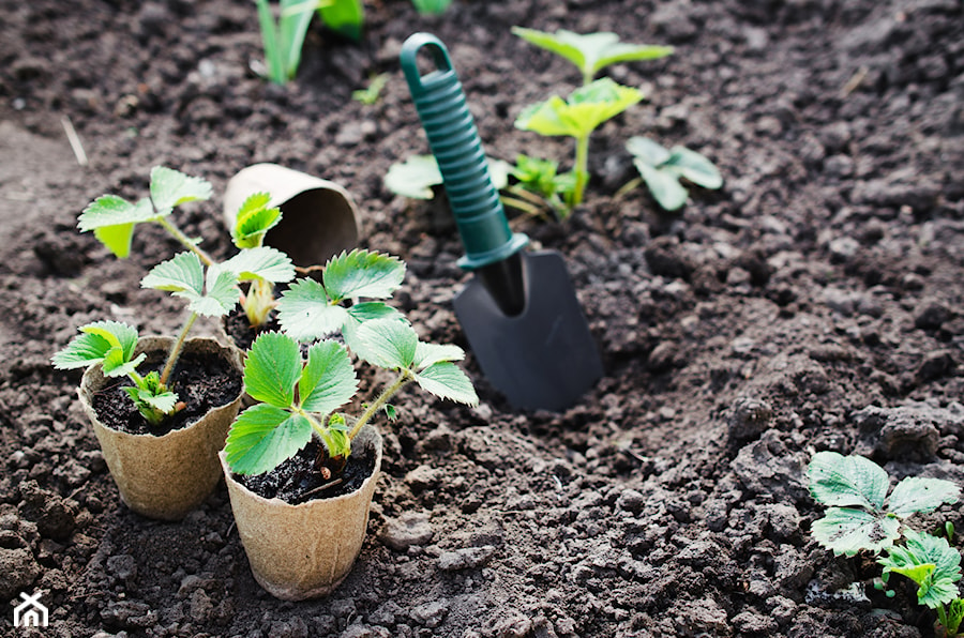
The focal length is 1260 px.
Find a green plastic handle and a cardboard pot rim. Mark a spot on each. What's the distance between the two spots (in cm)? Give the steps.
Green plastic handle: pixel (458, 155), depth ~ 69.7 cm
Cardboard pot rim: pixel (152, 346), depth ~ 60.9 cm
Gap across the image ~ 17.9 cm
Depth gap = 69.7 - 60.9 = 8.8 cm
Total distance = sqrt(gap across the image**2 + depth gap**2) = sqrt(17.9**2 + 8.8**2) = 19.9 cm
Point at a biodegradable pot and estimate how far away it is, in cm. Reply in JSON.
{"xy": [166, 455], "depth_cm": 58.0}
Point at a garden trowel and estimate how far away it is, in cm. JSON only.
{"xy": [508, 277], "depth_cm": 73.9}
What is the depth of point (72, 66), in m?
0.887
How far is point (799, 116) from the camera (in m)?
0.872
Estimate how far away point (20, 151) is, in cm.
82.0
